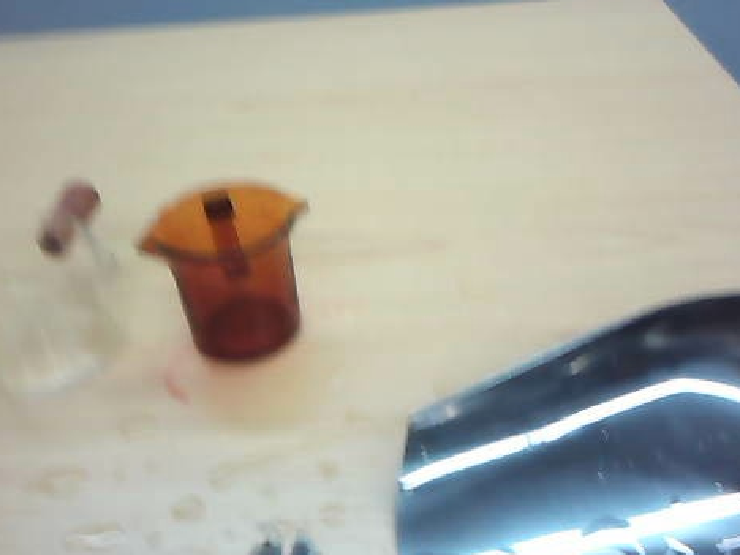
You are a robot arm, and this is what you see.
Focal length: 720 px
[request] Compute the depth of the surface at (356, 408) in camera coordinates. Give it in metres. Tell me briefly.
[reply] Along the camera's viewing axis, the surface at (356, 408) is 0.288 metres out.
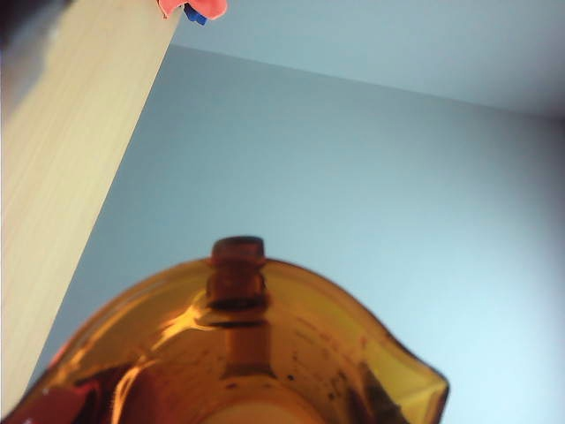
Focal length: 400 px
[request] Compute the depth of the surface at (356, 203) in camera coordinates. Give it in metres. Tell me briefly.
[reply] Along the camera's viewing axis, the surface at (356, 203) is 2.020 metres out.
